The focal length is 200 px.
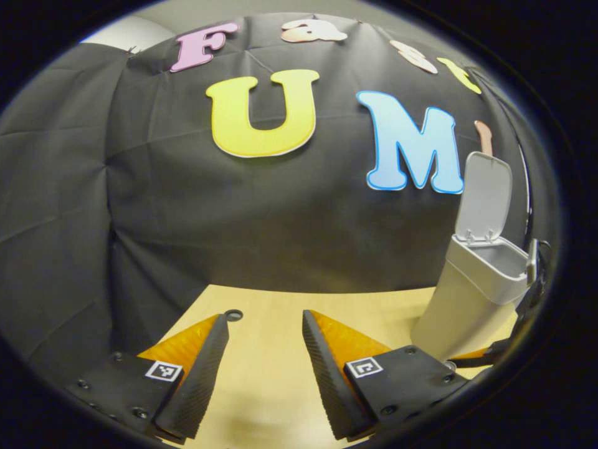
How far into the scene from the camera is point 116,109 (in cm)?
43.6

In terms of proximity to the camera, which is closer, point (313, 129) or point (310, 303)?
point (313, 129)

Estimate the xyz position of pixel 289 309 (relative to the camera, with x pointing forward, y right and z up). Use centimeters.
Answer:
(55.7, -2.0, -29.2)

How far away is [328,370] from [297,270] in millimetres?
528

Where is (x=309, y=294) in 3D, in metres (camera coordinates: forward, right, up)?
(0.637, 0.044, -0.263)

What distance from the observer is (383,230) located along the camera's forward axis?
1.748ft

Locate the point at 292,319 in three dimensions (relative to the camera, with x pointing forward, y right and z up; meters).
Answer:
(0.512, -0.008, -0.306)

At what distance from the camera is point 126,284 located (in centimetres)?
60.3

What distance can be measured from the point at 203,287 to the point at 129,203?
1.524 feet

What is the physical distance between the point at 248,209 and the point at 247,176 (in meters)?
0.106

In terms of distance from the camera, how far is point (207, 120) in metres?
0.474

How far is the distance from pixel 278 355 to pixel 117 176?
0.886 meters

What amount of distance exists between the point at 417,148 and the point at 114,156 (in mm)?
1059

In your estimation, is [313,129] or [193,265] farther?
[193,265]

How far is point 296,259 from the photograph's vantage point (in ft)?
1.901

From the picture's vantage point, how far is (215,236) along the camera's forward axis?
0.566 metres

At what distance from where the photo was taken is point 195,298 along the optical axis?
2.098ft

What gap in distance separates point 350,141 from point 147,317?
1.137 metres

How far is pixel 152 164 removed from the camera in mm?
506

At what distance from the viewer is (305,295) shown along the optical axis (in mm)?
631
